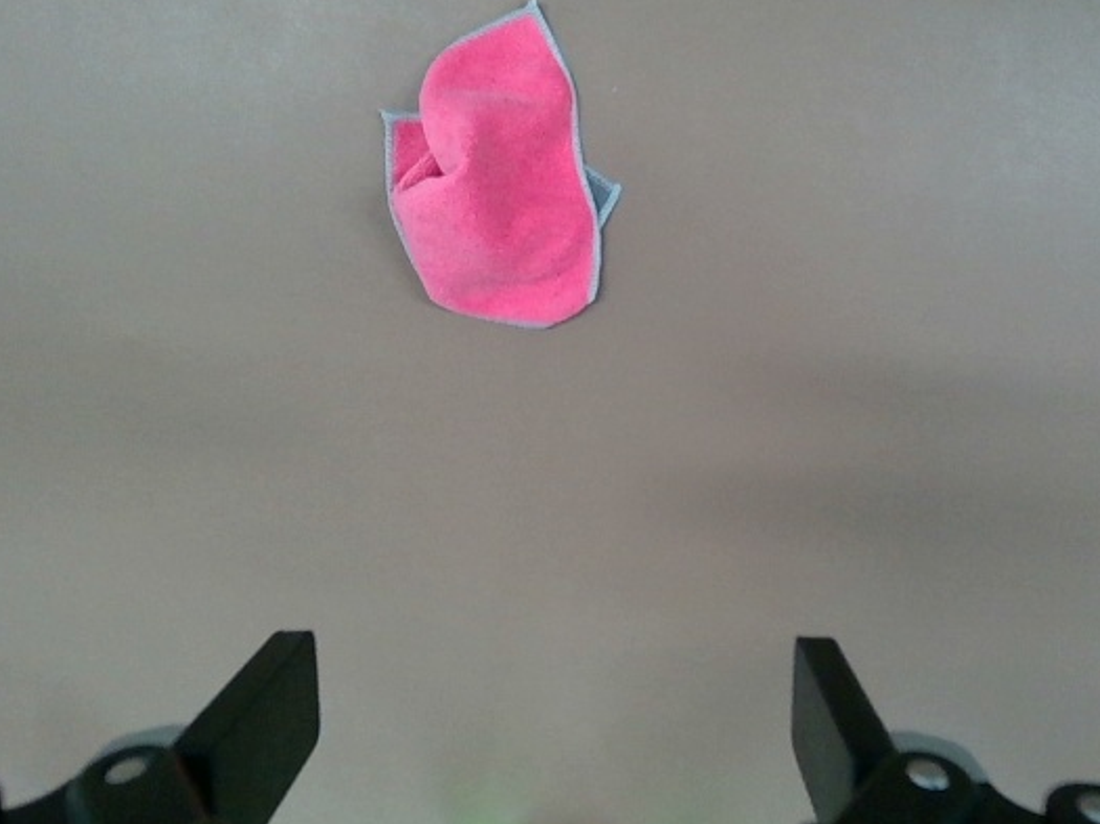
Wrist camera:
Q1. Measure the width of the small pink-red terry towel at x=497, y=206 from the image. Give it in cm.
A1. 13.1

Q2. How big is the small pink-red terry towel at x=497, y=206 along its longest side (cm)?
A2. 19.0

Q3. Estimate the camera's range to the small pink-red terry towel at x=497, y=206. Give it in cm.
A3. 52.1

